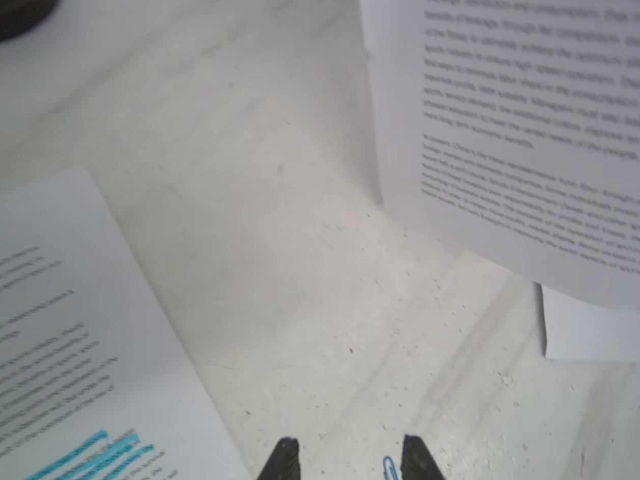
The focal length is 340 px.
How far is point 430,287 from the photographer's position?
0.269m

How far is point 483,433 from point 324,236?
184 mm

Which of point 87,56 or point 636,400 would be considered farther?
point 636,400

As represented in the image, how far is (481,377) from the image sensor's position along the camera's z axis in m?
0.258

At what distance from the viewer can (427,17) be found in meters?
0.142

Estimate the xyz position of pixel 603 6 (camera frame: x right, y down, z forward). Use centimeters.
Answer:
(9.1, -7.0, 10.8)

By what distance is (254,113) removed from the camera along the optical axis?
0.273 meters

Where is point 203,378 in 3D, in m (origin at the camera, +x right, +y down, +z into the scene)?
(-0.070, 0.080, 0.212)

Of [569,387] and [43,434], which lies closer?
[43,434]

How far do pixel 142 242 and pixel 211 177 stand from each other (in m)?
0.061

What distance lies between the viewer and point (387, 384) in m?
0.239

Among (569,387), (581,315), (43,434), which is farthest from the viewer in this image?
(581,315)

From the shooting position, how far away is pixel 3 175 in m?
0.219

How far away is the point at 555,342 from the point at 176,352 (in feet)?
0.983

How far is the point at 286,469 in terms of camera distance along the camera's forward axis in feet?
0.257

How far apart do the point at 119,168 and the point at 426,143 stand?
19.5 cm

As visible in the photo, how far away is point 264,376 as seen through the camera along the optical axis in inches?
8.69

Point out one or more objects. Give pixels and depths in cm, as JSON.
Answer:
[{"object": "loose blue paperclip", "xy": [390, 479], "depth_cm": 22.1}]
